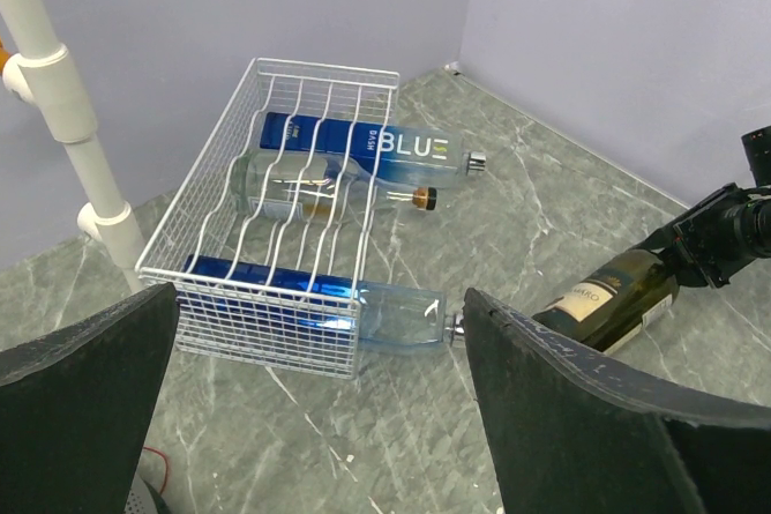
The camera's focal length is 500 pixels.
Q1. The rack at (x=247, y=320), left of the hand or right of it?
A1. Left

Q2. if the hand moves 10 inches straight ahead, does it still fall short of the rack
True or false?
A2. False

